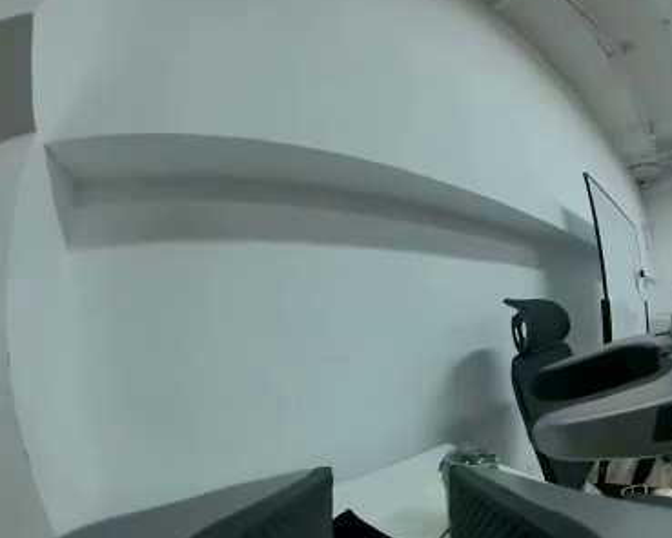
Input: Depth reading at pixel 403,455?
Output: 644 mm.
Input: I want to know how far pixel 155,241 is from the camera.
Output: 579 mm.
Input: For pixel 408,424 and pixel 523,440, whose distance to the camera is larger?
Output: Pixel 523,440.
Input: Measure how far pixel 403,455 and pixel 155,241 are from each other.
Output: 824 mm.
